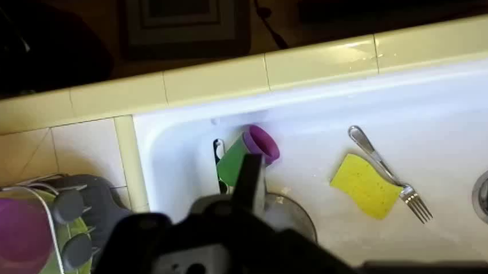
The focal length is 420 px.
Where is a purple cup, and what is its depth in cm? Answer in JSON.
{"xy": [2, 238], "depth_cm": 58.8}
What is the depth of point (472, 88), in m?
0.716
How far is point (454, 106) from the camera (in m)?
0.733
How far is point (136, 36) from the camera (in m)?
1.549
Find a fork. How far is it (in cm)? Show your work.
Position in the image: (411, 198)
Opposite edges: (349, 128), (429, 219)
Size in the image = √((429 - 349)² + (219 - 128)²) = 121 px
True size ≈ 21.8 cm
Distance = focal length × true size / size in the image = 420 × 21.8 / 121 = 75.7 cm
